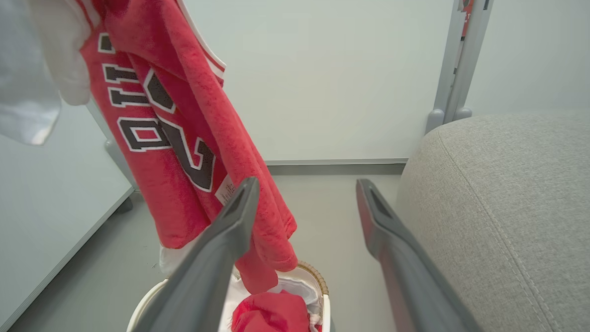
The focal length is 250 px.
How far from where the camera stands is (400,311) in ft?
0.208

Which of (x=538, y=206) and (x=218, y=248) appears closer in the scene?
(x=218, y=248)

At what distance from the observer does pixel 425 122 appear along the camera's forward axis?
65.2 cm

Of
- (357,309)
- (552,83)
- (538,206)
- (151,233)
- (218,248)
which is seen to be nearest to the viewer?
(218,248)

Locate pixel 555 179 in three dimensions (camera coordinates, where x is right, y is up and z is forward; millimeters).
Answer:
(268, -14, 236)

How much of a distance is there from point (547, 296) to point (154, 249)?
779mm

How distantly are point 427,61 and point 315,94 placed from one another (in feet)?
0.915

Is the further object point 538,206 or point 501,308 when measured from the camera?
point 538,206

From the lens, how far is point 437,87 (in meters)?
0.595

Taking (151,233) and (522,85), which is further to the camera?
(151,233)

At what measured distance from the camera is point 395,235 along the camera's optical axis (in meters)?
0.076

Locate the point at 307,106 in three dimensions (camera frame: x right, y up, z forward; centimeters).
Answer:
(3.6, 16.5, 67.4)

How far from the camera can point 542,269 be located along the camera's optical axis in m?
0.187

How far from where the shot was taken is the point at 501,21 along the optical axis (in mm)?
493

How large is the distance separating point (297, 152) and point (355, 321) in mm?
472

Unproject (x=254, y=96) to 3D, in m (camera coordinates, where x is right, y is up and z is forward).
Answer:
(-0.112, 0.193, 0.682)

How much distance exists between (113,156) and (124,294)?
1.244ft

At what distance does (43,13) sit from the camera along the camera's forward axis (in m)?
0.122

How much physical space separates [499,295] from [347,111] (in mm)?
535

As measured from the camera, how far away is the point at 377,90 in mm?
621

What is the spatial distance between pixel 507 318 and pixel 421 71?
542 millimetres

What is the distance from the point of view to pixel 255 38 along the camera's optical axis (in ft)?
1.938

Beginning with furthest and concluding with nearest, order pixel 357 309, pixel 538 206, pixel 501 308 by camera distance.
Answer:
pixel 357 309 → pixel 538 206 → pixel 501 308
